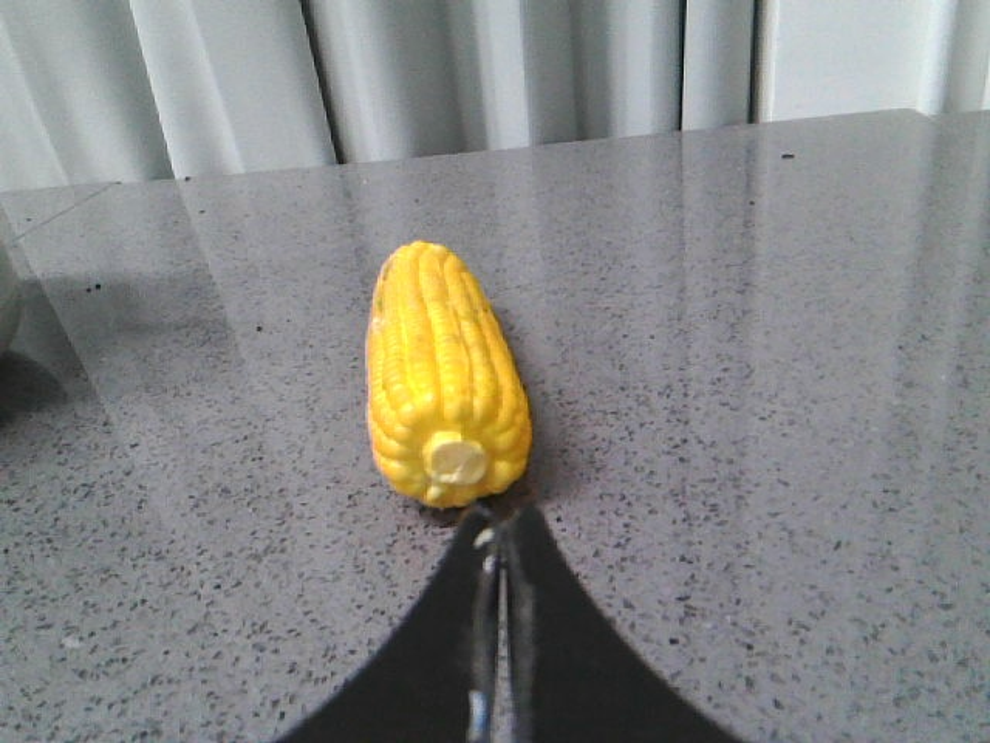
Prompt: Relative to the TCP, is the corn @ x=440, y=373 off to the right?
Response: nope

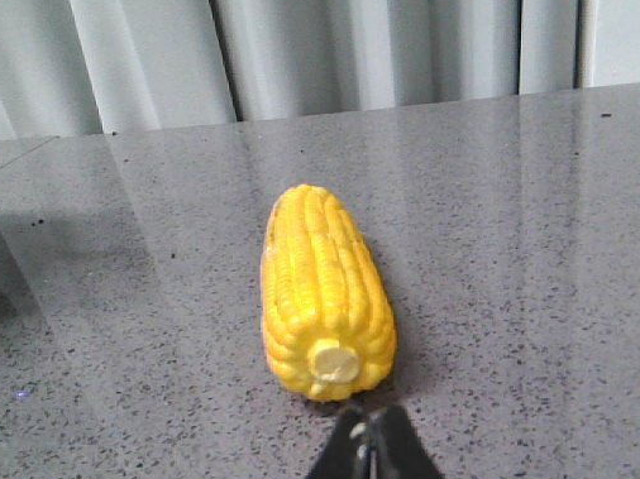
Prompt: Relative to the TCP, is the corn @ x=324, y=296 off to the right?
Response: nope

